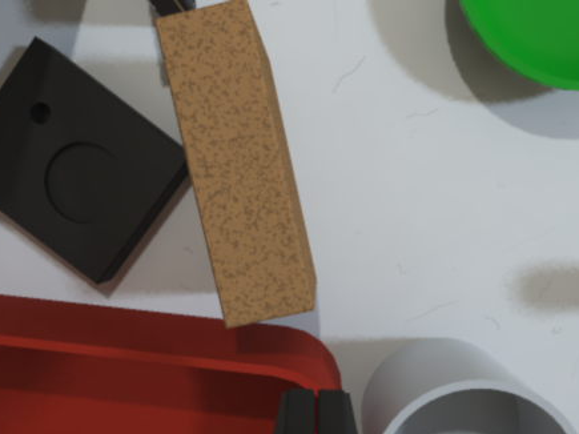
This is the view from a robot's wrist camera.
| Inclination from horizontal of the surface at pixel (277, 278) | 0° |
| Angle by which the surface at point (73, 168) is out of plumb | 90° |
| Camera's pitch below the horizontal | 86° |
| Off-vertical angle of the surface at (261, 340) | 0° |
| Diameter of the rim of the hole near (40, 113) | 0.8 centimetres |
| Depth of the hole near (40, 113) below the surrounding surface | 0.7 centimetres |
